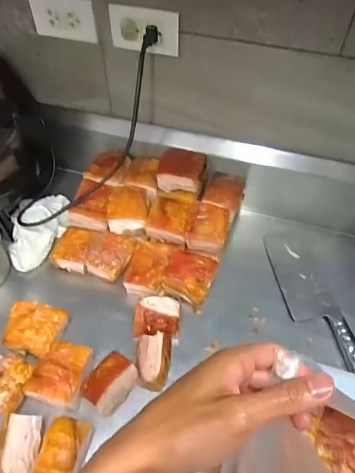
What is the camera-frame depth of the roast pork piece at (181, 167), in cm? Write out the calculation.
Edge pixels: (157, 170), (205, 170)
Physical size across the line of sight: about 9.5 cm
Apparent size = 205 - 157 = 48 px
Focal length: about 380 px
Distance = focal length * physical size / apparent size = 380 * 9.5 / 48 = 75.2 cm
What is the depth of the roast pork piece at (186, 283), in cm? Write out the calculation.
Edge pixels: (202, 253), (180, 299)
Physical size across the line of sight: about 9.5 cm
Apparent size = sqrt((202 - 180)^2 + (299 - 253)^2) = 51 px
Distance = focal length * physical size / apparent size = 380 * 9.5 / 51 = 70.8 cm
